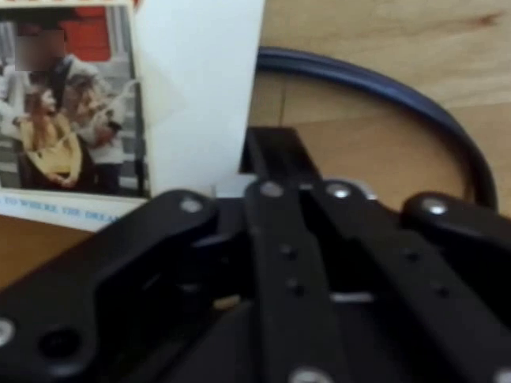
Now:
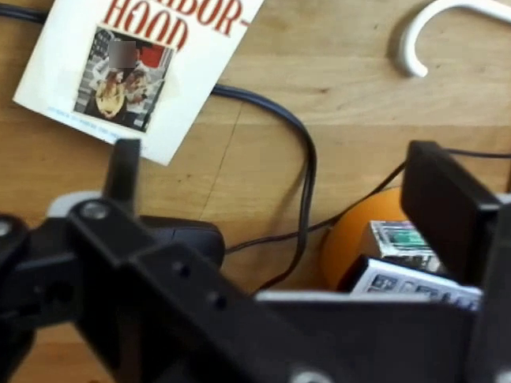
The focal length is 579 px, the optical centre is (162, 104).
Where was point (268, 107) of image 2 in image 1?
[347, 82]
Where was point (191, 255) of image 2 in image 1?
on the gripper
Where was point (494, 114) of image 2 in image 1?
out of view
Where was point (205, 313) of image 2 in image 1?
on the gripper
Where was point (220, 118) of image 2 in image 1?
hidden
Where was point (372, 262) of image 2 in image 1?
out of view
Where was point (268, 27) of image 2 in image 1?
out of view
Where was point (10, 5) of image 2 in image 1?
out of view
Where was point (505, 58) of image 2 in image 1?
out of view
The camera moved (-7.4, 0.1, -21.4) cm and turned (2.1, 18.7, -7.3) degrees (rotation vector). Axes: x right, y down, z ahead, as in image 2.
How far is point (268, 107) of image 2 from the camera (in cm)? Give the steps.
In image 1: (347, 82)
Lens distortion: small
With the camera's turn undone = (347, 82) rotated by (-2.1, -18.7, 7.3) degrees = (152, 115)
Disparity in x = 152 − 268 = -116 px
Pixels from centre = 152 − 162 = -10 px
Depth = (focal length × move right − pixels from centre × move ahead) / disparity = (579 × (-7.4) − (-10) × (-21.4)) / (-116) = (-4284.6 − 214) / (-116) = -4498.6 / (-116) = 38.8 cm
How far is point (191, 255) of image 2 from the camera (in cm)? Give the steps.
In image 1: it moves with the camera, so can't triangulate
Depth ≈ 9.8 cm
